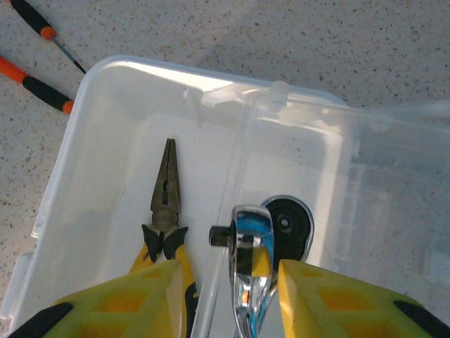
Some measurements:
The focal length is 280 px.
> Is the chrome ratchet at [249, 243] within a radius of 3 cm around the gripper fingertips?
Yes.
